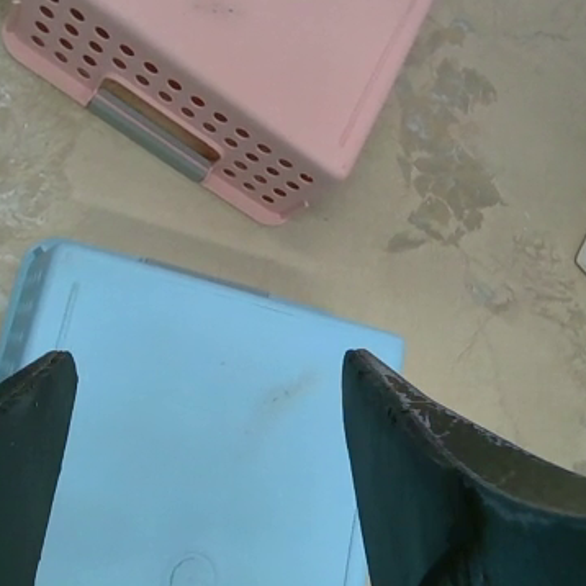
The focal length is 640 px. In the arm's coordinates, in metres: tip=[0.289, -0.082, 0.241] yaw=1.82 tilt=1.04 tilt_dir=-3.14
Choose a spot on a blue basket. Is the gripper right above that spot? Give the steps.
Blue basket: at (203, 516)
Spot straight below the gripper: (95, 364)
Error right in the picture ≈ 0.052 m
Error up in the picture ≈ -0.069 m
Picture right, in the arm's axes = (cos(yaw), sin(yaw)) = (cos(1.82), sin(1.82)) = (-0.247, 0.969)
Picture up, in the arm's axes = (-sin(yaw), cos(yaw)) = (-0.969, -0.247)
Move = error right × picture right + error up × picture up = 0.052 × (-0.247, 0.969) + (-0.069) × (-0.969, -0.247) = (0.054, 0.067) m
Goal = tip + move = (0.289, -0.082) + (0.054, 0.067) = (0.343, -0.015) m
Length of the move = √(0.054² + 0.067²) = 0.086 m
Lined up (within 0.02 m)? 0.086 ≥ 0.02, so no
